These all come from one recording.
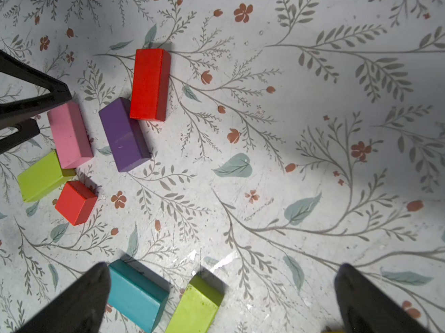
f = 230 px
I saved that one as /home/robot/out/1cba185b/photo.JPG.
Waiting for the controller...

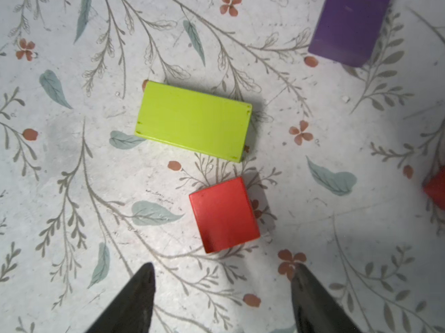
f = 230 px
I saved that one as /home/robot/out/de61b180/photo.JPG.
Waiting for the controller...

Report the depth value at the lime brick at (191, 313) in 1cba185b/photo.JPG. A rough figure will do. Approximately 18cm.
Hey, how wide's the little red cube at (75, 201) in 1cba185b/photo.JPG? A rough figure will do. Roughly 3cm.
